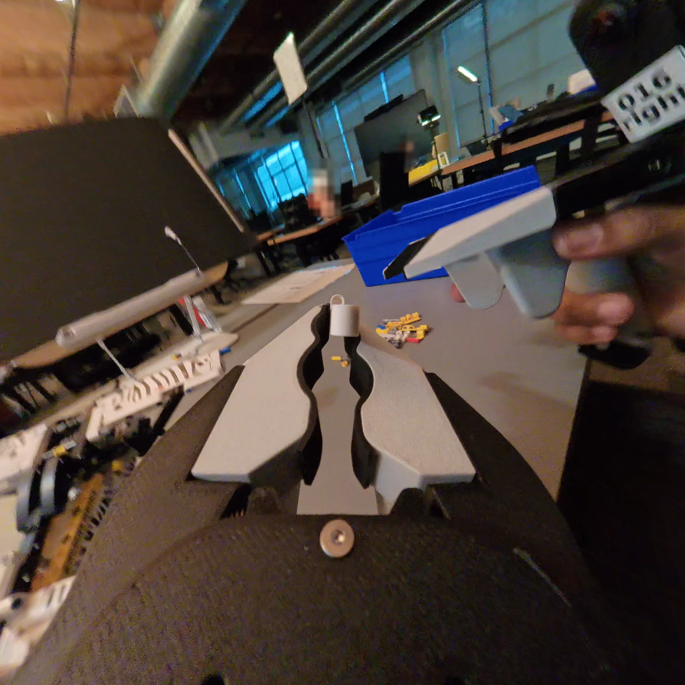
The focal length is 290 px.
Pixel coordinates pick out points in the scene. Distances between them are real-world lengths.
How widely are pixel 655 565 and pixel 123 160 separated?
0.728 m

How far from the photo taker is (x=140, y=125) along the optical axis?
50.5 cm

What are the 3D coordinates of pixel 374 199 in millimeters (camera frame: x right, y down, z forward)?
(300, -1340, 2702)

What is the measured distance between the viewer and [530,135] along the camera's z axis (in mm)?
1267

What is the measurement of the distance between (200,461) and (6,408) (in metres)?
3.884

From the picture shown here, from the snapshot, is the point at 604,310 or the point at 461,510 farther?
the point at 604,310

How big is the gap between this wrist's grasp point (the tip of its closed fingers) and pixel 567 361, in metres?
0.201

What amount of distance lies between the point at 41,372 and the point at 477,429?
230.2cm

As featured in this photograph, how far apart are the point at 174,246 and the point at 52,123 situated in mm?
240

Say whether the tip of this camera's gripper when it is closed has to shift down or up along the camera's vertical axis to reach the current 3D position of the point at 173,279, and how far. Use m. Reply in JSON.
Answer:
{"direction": "up", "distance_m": 0.087}

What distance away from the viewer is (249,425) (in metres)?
0.076

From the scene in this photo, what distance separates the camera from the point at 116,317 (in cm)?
41.4

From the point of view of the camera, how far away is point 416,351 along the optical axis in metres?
0.319

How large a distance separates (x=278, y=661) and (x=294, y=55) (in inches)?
119.09

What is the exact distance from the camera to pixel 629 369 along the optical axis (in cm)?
20.9

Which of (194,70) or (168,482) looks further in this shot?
(194,70)

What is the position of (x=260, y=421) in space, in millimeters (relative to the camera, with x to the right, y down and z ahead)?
(-22, 21, 77)

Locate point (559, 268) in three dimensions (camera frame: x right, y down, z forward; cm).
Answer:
(10.7, -3.6, 14.1)

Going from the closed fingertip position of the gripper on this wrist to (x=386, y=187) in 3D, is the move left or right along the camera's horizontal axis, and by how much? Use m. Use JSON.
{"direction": "right", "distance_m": 0.348}

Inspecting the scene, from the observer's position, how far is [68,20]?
298.3 cm

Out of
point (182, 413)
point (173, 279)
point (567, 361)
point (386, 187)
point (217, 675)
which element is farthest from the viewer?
point (386, 187)

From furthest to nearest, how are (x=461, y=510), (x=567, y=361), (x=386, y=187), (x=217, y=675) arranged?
(x=386, y=187)
(x=567, y=361)
(x=461, y=510)
(x=217, y=675)

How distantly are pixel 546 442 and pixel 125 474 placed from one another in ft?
1.015

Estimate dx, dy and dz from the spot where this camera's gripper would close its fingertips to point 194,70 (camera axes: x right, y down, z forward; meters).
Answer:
(-1.685, -3.096, 3.129)

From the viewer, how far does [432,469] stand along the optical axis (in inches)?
2.58

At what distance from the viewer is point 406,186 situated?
2.453 m

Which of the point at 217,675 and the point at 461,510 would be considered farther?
the point at 461,510
